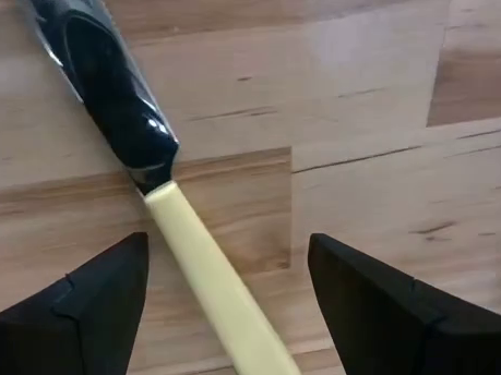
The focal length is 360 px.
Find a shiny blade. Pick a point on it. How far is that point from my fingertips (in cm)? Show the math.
Where the fingertips would meet: at (234, 252), depth ≈ 11.0 cm
Shiny blade: at (69, 16), depth ≈ 7.7 cm
Forward = object depth − fingertip depth = 7.7 − 11.0 = -3.3 cm
Right of the fingertips ≈ -3.9 cm
Down from the fingertips ≈ -5.7 cm
Straight-line distance = √(forward² + right² + down²) = √((-3.3)² + (-3.9)² + (-5.7)²) = 7.7 cm
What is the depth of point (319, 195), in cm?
10.8
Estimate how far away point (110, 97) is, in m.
0.085
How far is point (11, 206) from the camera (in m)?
0.099
